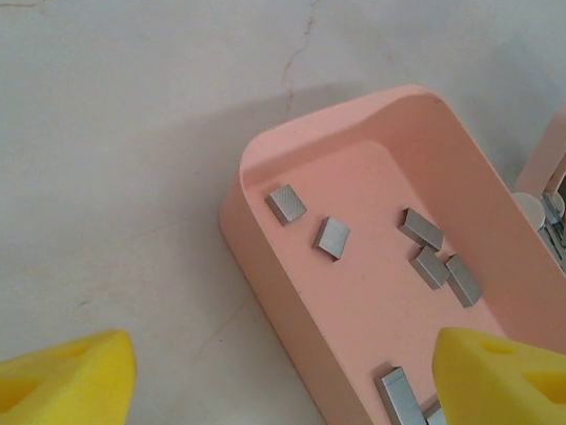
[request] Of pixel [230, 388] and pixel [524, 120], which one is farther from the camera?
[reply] Pixel [524, 120].
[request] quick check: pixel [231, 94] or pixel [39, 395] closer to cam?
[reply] Pixel [39, 395].
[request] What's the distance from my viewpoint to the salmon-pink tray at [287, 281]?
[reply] 13.6 centimeters.
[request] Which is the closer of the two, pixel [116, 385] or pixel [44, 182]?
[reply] Pixel [116, 385].
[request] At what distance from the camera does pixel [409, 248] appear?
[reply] 22.0 centimeters.
